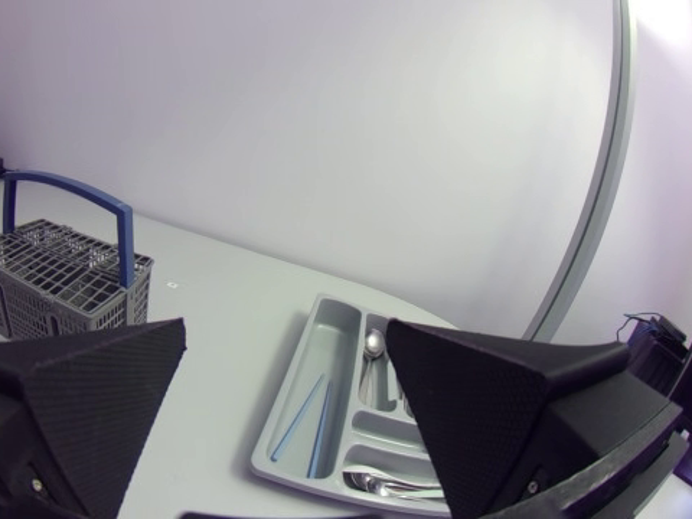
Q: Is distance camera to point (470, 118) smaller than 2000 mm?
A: Yes
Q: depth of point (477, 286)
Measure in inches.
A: That's 34.5 in.
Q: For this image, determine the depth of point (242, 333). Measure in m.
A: About 0.489 m.
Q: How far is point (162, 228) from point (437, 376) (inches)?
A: Estimated: 31.7 in.
